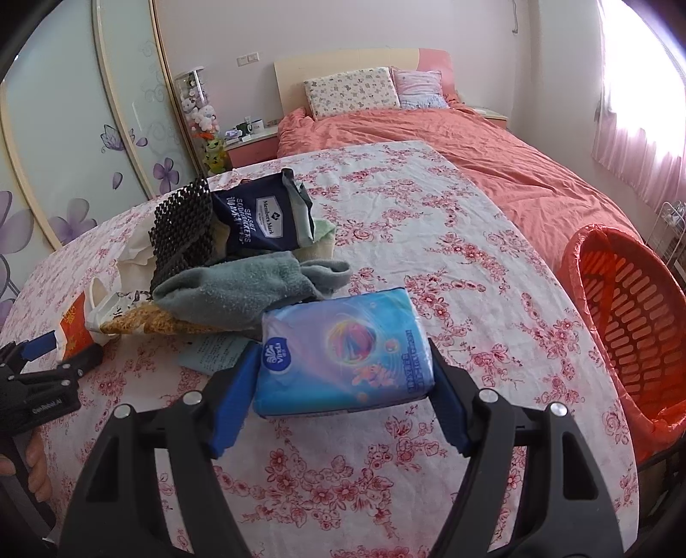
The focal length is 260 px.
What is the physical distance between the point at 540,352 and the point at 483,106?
2.877 m

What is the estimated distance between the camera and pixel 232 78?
1513 mm

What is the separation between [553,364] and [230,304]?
190mm

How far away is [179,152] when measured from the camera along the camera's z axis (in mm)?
1659

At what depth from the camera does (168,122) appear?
1.447m

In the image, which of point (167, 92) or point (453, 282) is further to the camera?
point (167, 92)

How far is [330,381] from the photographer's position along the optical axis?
0.303 feet

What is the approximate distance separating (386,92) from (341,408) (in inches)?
83.13

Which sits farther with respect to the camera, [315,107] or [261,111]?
[261,111]

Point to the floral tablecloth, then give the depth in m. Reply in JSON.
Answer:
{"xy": [428, 205], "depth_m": 0.245}

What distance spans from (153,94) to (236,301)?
7.155ft

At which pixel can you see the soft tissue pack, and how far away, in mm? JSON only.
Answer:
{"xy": [343, 347], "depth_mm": 101}

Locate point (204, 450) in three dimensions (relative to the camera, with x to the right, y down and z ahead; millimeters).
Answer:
(-37, 46, 53)

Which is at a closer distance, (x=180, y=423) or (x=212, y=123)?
(x=180, y=423)

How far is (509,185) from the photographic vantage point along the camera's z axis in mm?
768

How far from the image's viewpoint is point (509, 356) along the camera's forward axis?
13.0 centimetres

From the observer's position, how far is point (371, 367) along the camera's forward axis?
0.094m

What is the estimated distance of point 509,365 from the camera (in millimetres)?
126

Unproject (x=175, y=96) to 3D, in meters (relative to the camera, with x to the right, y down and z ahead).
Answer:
(-1.360, -1.511, 1.439)
